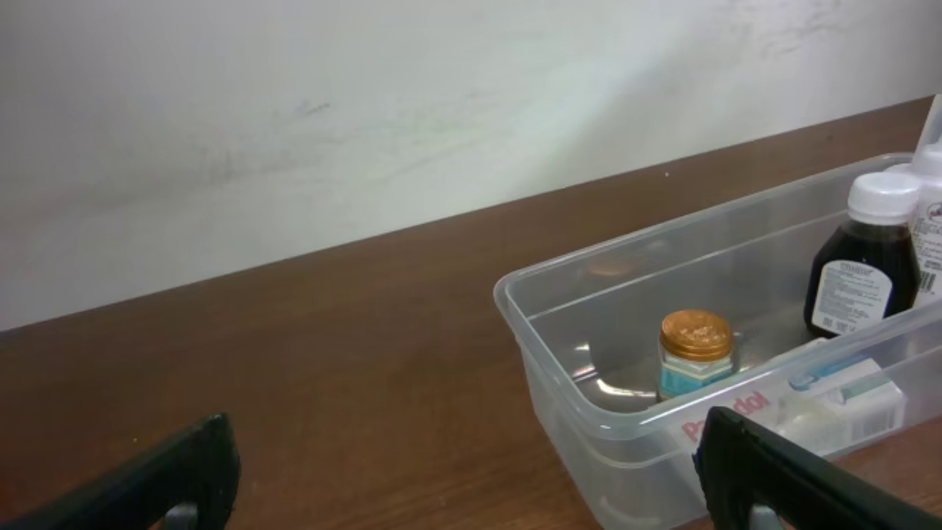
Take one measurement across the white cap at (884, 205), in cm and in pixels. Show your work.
True size ~ 3.0 cm
Opposite edges: (884, 172), (884, 224)
Size in pixels = 224 - 172 = 52 px
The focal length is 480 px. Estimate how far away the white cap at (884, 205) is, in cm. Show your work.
Depth = focal length * true size / size in pixels = 480 * 3.0 / 52 = 27.7 cm
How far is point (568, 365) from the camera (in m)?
0.33
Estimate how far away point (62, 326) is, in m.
0.56
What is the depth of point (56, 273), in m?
0.56
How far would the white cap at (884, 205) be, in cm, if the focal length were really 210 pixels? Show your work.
Depth = focal length * true size / size in pixels = 210 * 3.0 / 52 = 12.1 cm
